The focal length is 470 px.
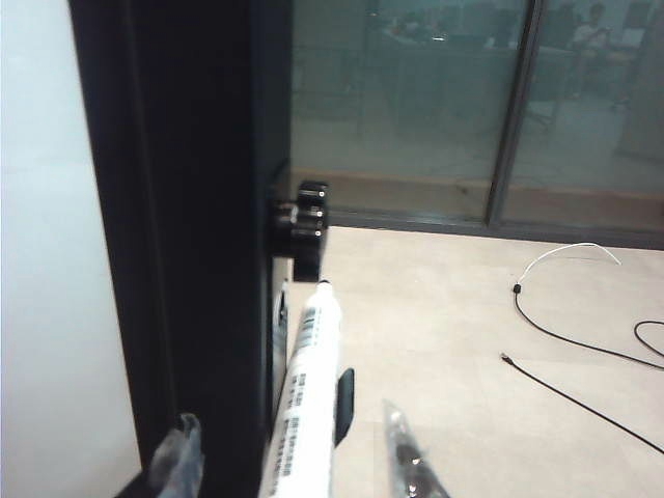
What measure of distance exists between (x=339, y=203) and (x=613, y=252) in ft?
4.351

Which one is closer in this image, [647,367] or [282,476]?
[282,476]

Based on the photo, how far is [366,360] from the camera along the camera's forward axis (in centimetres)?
142.1

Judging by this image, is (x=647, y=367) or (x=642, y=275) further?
(x=642, y=275)

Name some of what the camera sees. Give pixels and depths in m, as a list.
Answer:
- pen (309, 399): 0.112 m
- black clamp (302, 220): 0.092 m

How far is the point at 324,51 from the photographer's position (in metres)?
1.911

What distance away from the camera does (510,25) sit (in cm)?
185.9

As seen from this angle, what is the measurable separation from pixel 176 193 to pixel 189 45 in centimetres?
2.4

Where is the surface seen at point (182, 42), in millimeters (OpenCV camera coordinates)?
(-22, -30, 68)

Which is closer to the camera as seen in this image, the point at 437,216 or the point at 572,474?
the point at 572,474

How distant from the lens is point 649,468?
44.76 inches

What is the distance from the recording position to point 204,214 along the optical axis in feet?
0.264

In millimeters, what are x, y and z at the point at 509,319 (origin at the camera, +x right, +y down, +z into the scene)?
(611, 254, 1681)

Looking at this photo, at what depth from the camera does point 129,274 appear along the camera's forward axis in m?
0.093

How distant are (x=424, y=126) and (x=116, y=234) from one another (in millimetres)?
2068

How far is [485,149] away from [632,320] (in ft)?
2.924

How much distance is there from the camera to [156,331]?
0.317ft

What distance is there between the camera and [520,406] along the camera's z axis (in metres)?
1.298
